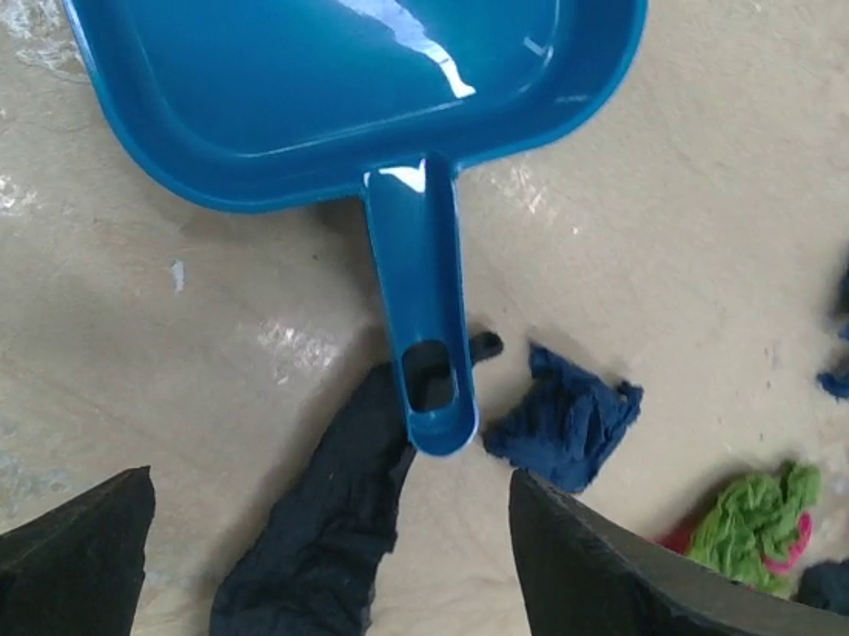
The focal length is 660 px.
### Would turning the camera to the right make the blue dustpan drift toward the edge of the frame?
Yes.

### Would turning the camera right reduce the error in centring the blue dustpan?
No.

